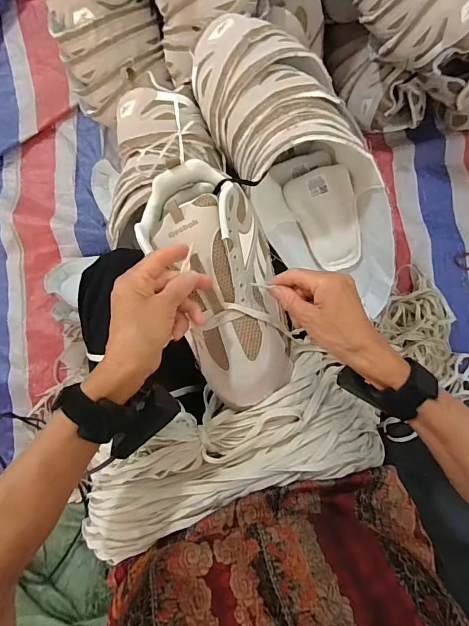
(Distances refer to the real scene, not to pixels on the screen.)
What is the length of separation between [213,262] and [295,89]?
23.6 cm

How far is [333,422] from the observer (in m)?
0.399

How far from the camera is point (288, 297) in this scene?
37.3 centimetres

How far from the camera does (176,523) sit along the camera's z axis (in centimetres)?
38.3

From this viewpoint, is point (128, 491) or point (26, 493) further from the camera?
point (128, 491)

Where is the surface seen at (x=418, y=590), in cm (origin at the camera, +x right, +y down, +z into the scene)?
(11.1, 16.7, 23.2)

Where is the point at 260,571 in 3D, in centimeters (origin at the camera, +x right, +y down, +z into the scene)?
(1.9, 18.7, 27.9)

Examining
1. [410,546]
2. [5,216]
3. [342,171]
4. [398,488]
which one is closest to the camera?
[410,546]

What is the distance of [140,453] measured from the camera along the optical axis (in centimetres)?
40.8

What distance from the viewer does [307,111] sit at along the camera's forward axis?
439 mm

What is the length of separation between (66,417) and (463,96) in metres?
0.745

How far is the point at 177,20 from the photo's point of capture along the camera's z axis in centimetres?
56.2

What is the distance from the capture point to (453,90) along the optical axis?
63.7cm

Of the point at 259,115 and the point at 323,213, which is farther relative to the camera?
the point at 323,213

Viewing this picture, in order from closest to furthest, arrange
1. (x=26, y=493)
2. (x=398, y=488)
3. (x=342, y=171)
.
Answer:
(x=26, y=493), (x=398, y=488), (x=342, y=171)

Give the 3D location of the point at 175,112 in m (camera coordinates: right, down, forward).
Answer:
(-0.074, -0.251, 0.484)

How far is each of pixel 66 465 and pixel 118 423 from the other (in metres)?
0.048

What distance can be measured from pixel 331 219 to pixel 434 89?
366 mm

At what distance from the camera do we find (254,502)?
1.230ft

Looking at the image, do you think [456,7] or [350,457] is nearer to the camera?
[350,457]

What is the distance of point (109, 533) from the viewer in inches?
16.01

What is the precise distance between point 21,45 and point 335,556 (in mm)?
1099

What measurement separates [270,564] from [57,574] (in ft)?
1.930
